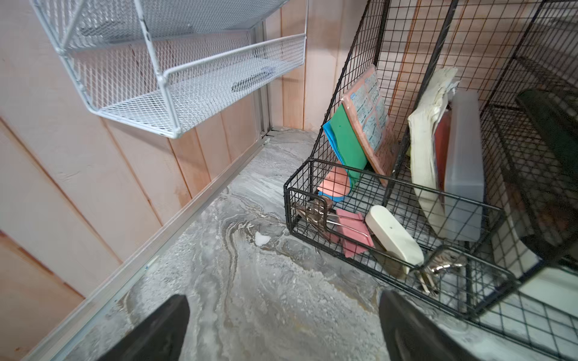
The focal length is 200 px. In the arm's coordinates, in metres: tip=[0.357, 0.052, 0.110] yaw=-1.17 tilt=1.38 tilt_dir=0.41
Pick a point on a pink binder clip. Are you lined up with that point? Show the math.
Pink binder clip: at (353, 224)
Spot straight below the gripper: below the picture
Error right in the picture ≈ 0.074 m
Error up in the picture ≈ 0.109 m
Picture right, in the arm's axes = (cos(yaw), sin(yaw)) = (cos(-1.17), sin(-1.17)) = (0.390, -0.921)
Picture up, in the arm's axes = (-sin(yaw), cos(yaw)) = (0.921, 0.390)
Move = error right × picture right + error up × picture up = 0.074 × (0.390, -0.921) + 0.109 × (0.921, 0.390) = (0.129, -0.026) m
Target = tip + move = (0.357, 0.052) + (0.129, -0.026) = (0.486, 0.026) m
Distance to move = √(0.129² + (-0.026)²) = 0.132 m
Lined up (within 0.02 m)? 0.132 ≥ 0.02, so no
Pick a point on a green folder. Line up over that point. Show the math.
Green folder: at (346, 140)
Spot straight below the gripper: below the picture
Error right in the picture ≈ 0.081 m
Error up in the picture ≈ 0.199 m
Picture right, in the arm's axes = (cos(yaw), sin(yaw)) = (cos(-1.17), sin(-1.17)) = (0.390, -0.921)
Picture up, in the arm's axes = (-sin(yaw), cos(yaw)) = (0.921, 0.390)
Move = error right × picture right + error up × picture up = 0.081 × (0.390, -0.921) + 0.199 × (0.921, 0.390) = (0.215, 0.003) m
Target = tip + move = (0.357, 0.052) + (0.215, 0.003) = (0.572, 0.055) m
Distance to move = √(0.215² + 0.003²) = 0.215 m
Lined up before the move (within 0.02 m)? 0.215 ≥ 0.02, so no
